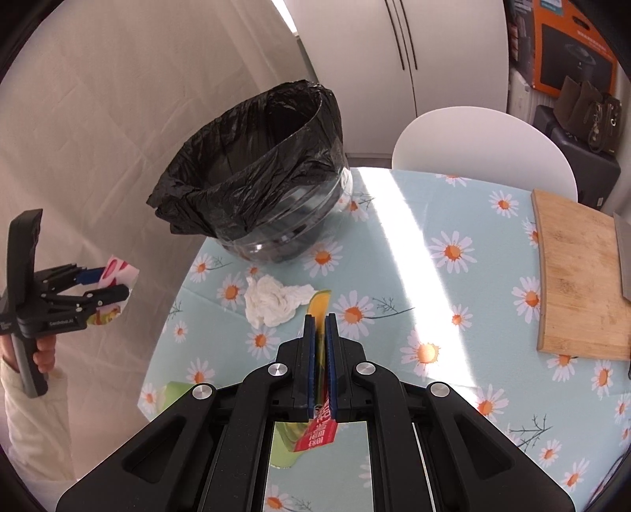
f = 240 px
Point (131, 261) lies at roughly 495 mm from the camera.
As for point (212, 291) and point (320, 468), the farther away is point (212, 291).
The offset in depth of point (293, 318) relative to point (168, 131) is -181 mm.
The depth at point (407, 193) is 354 mm.
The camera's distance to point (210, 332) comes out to 357 mm.
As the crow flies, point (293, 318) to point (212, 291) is 169 mm.
